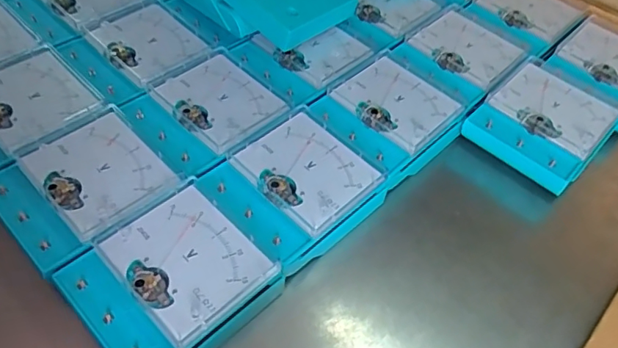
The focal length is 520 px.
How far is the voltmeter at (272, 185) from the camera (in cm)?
40.9
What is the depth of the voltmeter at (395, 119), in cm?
46.6
